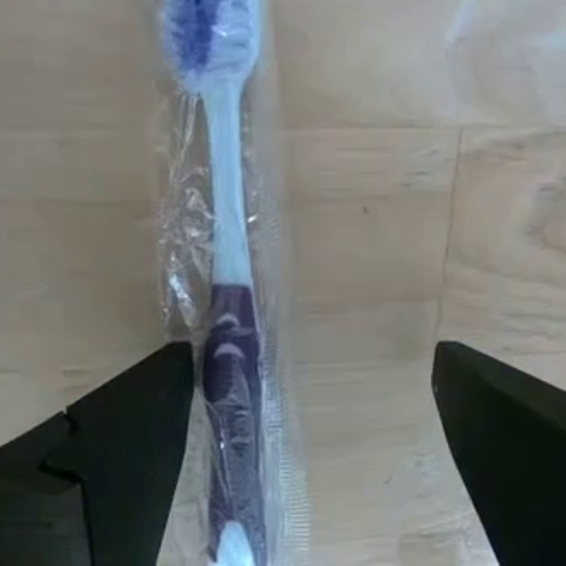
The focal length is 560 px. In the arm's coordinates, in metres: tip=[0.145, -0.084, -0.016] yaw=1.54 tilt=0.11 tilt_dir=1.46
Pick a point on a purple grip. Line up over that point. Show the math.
Purple grip: pixel (231, 351)
Spot straight below the gripper: (308, 360)
Error right in the image ≈ -0.016 m
Error up in the image ≈ 0.009 m
Image right, in the arm's axes = (cos(yaw), sin(yaw)) = (cos(1.54), sin(1.54)) = (0.031, 1.000)
Image up, in the arm's axes = (-sin(yaw), cos(yaw)) = (-1.000, 0.031)
Move = error right × image right + error up × image up = -0.016 × (0.031, 1.000) + 0.009 × (-1.000, 0.031) = (-0.009, -0.016) m
New position = tip + move = (0.145, -0.084) + (-0.009, -0.016) = (0.136, -0.100) m
Length of the move = √((-0.009)² + (-0.016)²) = 0.018 m
Lined up before the move (within 0.02 m)? 0.018 < 0.02, so yes
